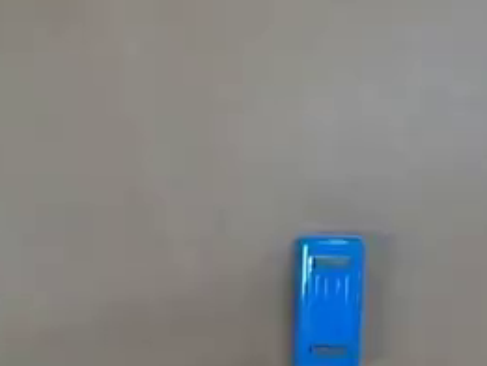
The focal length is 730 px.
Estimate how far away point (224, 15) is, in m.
0.598
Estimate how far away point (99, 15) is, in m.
0.599
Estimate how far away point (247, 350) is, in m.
0.617
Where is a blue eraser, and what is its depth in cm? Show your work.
Pixel: (329, 262)
Edge pixels: (295, 303), (362, 305)
Size in pixels = √((362 - 295)² + (305 - 303)²) = 67 px
Real size ≈ 5.4 cm
Distance from the camera = focal length × real size / size in pixels = 730 × 5.4 / 67 = 58.8 cm
